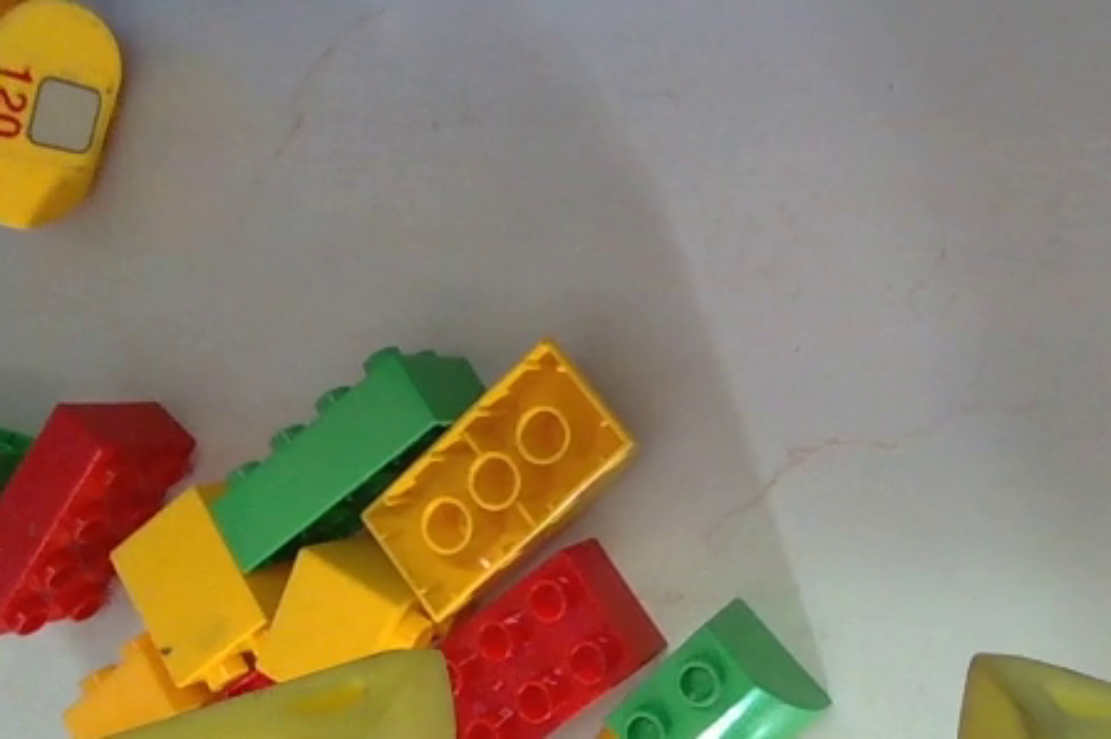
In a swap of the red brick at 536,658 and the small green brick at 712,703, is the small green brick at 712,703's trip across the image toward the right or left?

Left

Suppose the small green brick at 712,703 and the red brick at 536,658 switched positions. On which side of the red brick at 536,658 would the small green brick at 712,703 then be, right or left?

Left

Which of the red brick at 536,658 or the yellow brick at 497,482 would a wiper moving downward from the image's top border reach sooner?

The yellow brick

